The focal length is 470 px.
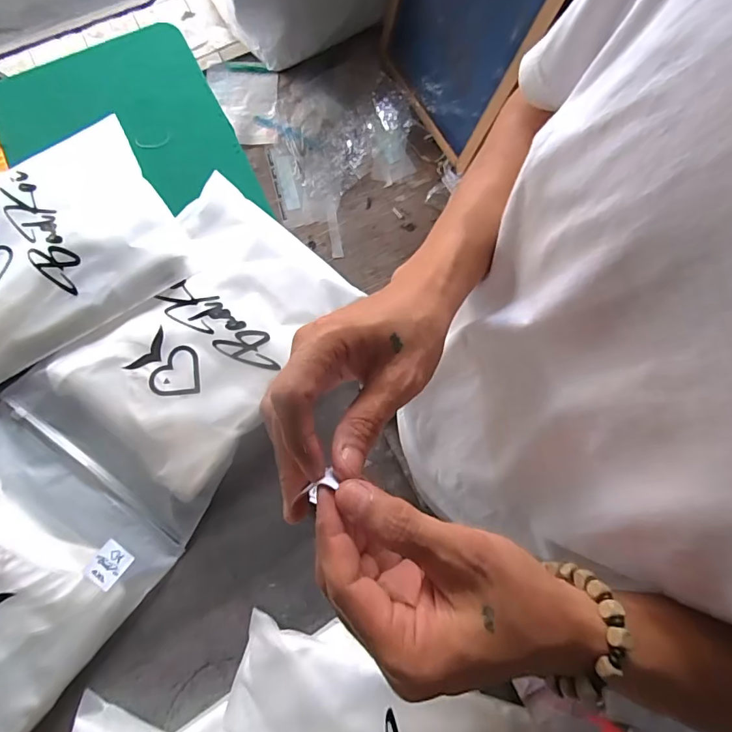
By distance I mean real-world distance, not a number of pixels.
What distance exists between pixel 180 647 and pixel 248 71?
1.625 metres

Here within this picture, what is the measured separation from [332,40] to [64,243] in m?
1.357

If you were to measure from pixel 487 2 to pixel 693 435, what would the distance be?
1.596 meters

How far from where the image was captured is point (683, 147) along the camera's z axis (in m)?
0.192

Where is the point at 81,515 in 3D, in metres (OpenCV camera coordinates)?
(-0.308, 0.159, 0.505)

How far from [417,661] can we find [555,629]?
6.4 cm

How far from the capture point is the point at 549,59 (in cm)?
31.3

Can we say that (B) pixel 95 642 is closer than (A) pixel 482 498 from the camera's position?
No

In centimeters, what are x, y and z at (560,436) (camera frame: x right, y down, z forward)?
(11.4, 4.0, 29.3)

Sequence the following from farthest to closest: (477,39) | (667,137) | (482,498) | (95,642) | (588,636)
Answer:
(477,39)
(95,642)
(482,498)
(588,636)
(667,137)

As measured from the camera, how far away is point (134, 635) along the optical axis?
498 mm

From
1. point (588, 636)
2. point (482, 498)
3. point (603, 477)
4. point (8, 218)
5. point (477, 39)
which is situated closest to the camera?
point (588, 636)

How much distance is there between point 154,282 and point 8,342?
17.3cm

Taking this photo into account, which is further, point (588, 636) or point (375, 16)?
point (375, 16)

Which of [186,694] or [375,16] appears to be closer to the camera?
[186,694]

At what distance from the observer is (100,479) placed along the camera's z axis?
520 millimetres

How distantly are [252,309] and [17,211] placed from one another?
1.037ft

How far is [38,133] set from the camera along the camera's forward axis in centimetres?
61.0

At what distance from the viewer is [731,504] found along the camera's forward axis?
8.16 inches

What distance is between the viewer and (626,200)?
21.6cm

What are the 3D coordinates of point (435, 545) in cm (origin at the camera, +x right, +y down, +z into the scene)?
(3.0, 7.9, 22.1)

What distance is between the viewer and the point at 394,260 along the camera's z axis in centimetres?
145.3

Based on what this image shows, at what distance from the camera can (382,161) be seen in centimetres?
144.9
